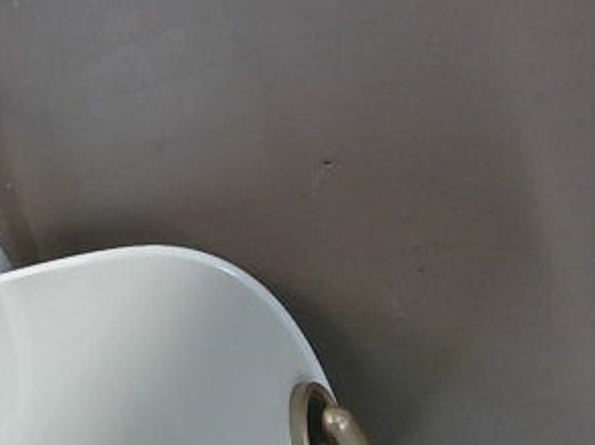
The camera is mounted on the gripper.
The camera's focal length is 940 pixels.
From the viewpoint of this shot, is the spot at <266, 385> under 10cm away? no
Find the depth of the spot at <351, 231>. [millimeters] 286mm
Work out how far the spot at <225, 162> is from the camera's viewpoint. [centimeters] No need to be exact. 28cm
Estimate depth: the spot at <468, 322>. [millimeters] 291mm
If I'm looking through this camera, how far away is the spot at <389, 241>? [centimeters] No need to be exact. 28cm
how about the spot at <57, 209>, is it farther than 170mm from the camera yes
